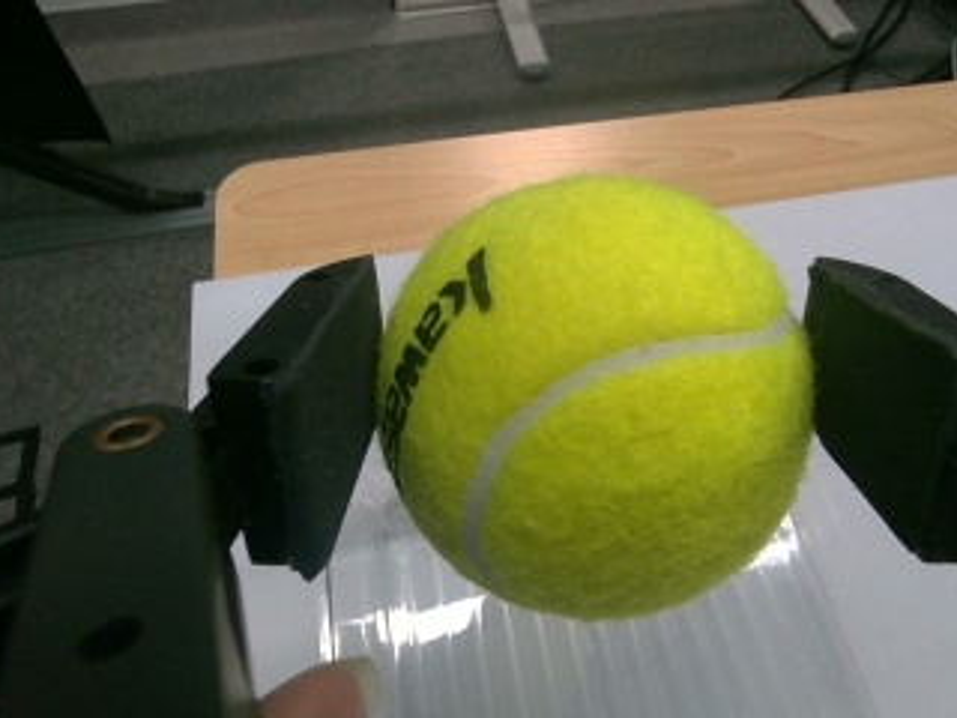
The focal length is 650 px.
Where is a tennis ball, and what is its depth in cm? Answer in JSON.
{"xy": [596, 393], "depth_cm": 6.6}
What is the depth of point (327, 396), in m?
0.083
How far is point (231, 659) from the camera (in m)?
0.051
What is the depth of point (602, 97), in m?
1.461
